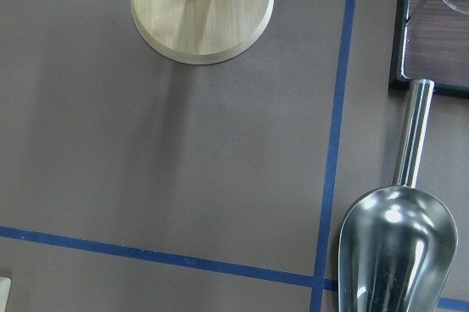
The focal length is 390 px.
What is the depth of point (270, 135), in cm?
39.5
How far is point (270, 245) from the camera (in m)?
0.38
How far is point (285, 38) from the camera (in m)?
0.41
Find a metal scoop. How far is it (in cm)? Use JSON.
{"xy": [391, 266], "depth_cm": 34.5}
